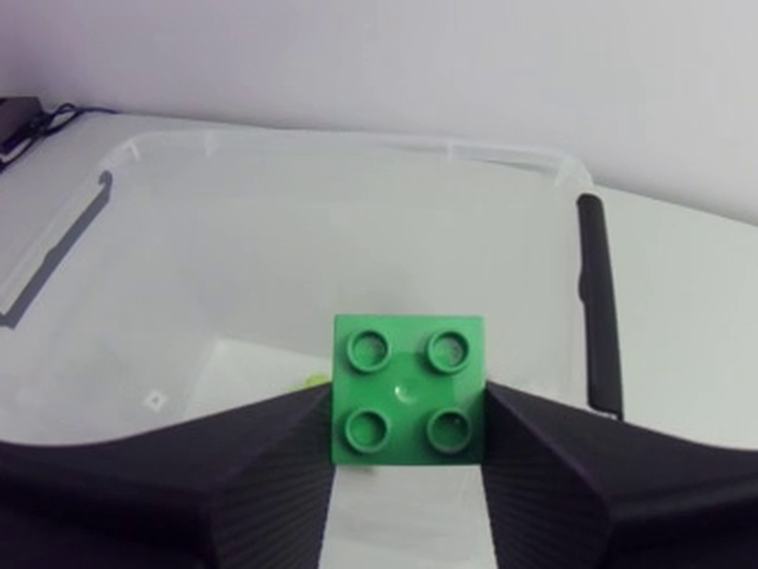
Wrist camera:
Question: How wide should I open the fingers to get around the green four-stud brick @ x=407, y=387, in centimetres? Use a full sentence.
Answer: The estimated width of the green four-stud brick @ x=407, y=387 is 3.0 cm.

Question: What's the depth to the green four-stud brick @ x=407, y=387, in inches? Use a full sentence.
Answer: The distance between the lens and the green four-stud brick @ x=407, y=387 is 3.8 in.

